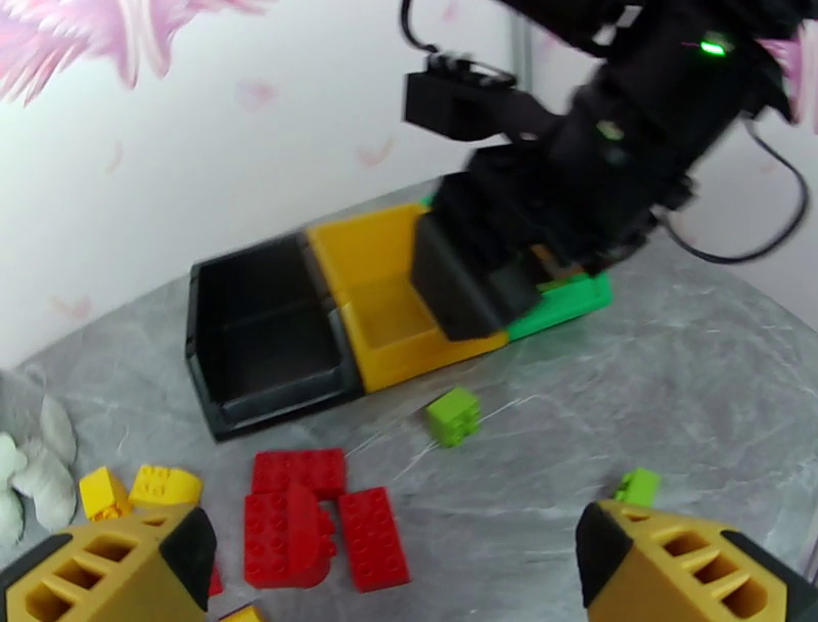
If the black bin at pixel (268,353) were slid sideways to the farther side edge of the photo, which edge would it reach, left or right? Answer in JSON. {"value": "right"}
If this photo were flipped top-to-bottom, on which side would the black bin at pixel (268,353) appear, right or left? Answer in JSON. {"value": "left"}
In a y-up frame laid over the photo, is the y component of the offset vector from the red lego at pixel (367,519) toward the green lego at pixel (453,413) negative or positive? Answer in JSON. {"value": "positive"}
